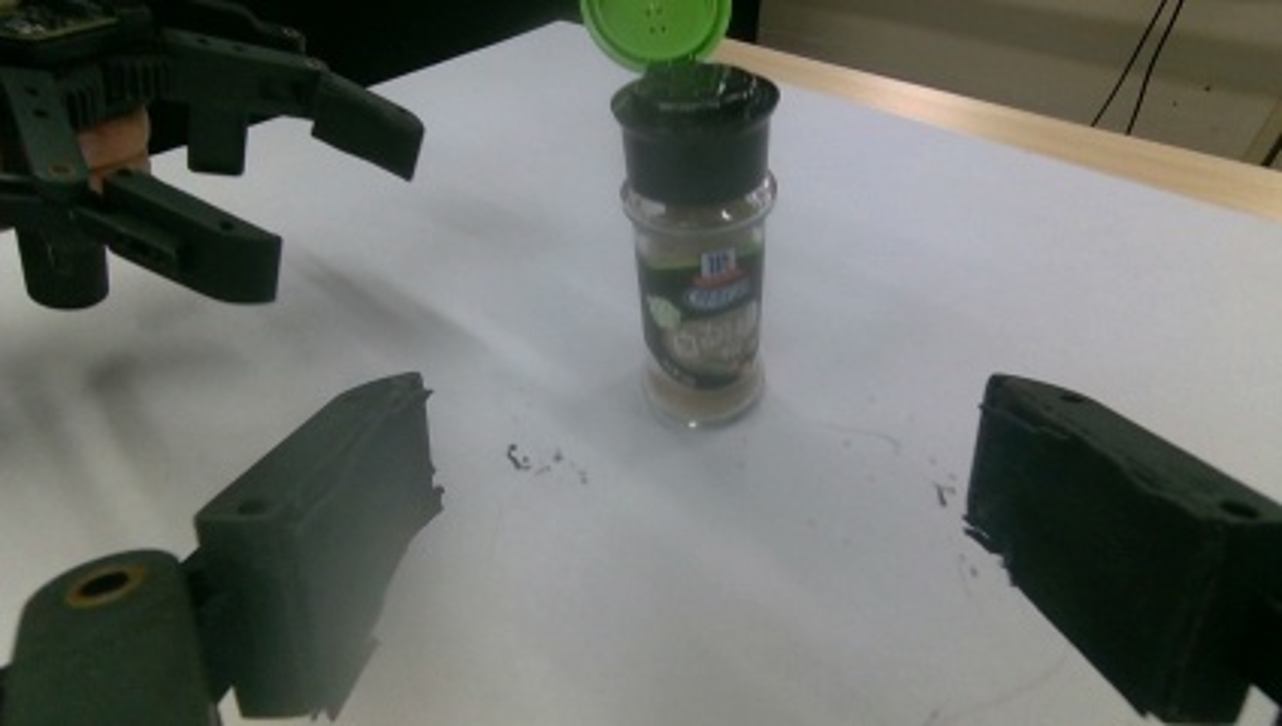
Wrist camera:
1. Not the length, the width: how wide is the label in cm? Just the number.
3.3
2. What's the distance from my viewpoint to the green-rimmed flip lid in cm? Just the number.
17.4
3. Estimate how far from the lens the label is. In cm, please. Just the number.
18.3
